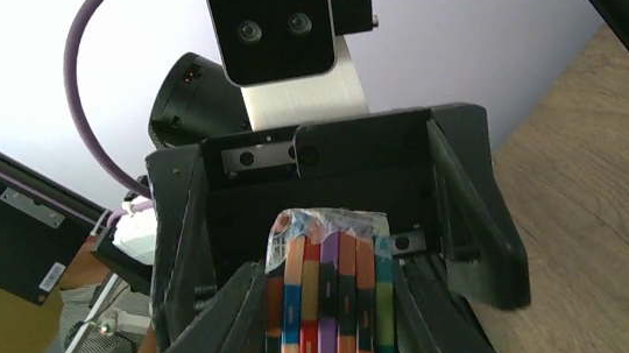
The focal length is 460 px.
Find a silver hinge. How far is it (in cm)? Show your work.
Pixel: (22, 203)
Edge pixels: (4, 193), (61, 224)
Size in the image = sqrt((61 - 4)**2 + (224 - 193)**2) = 65 px
Real size ~ 10.4 cm
Distance from the camera = focal length * real size / size in the image = 460 * 10.4 / 65 = 73.6 cm
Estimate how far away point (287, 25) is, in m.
0.167
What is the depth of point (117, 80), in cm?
72.2
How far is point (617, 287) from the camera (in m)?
0.427
